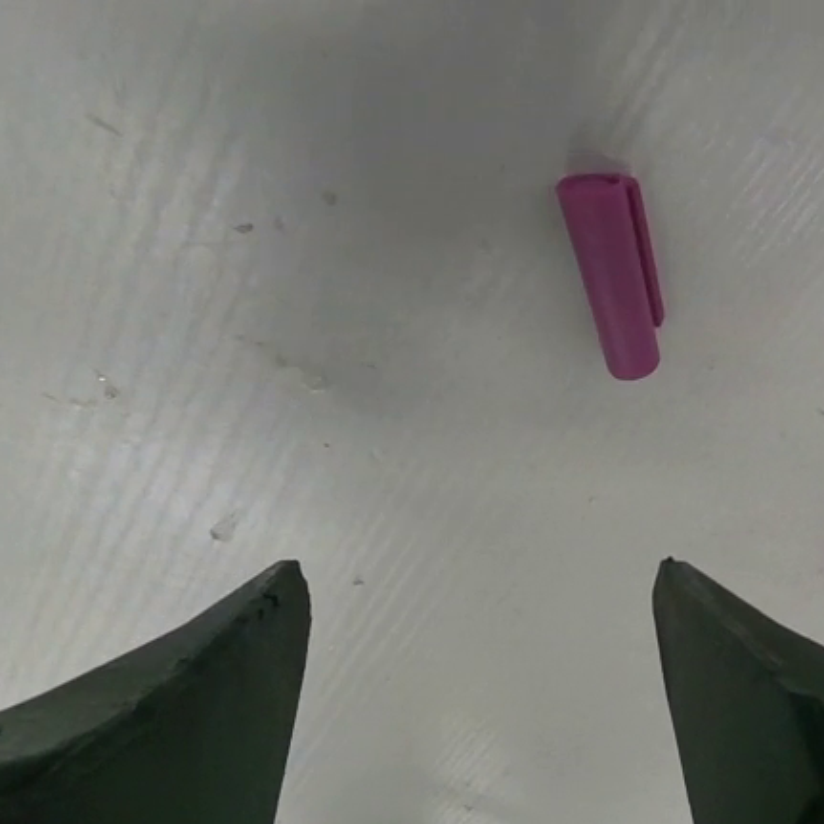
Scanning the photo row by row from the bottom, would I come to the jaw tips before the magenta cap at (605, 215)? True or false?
True

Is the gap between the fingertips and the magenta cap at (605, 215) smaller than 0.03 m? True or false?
False

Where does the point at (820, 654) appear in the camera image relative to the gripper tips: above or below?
Below

